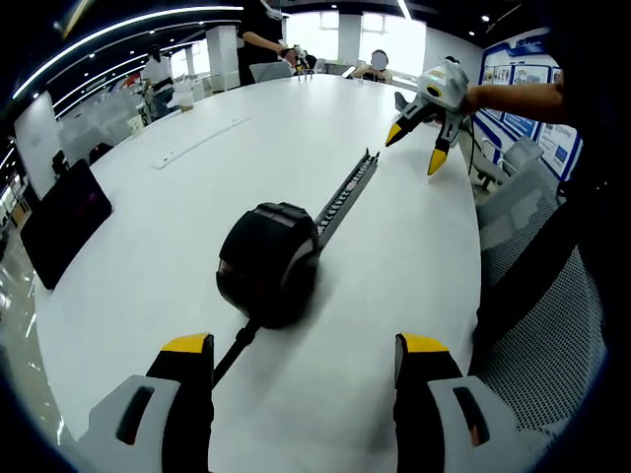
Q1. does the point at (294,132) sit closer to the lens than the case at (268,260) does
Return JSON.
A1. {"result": false}

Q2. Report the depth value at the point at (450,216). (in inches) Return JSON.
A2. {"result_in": 10.4}

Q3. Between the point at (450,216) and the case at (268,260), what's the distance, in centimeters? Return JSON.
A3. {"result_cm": 28.2}

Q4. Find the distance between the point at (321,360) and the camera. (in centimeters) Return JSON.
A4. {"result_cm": 15.0}

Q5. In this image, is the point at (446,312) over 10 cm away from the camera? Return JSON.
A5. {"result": true}

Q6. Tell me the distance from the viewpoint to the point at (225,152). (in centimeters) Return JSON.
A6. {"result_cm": 36.6}

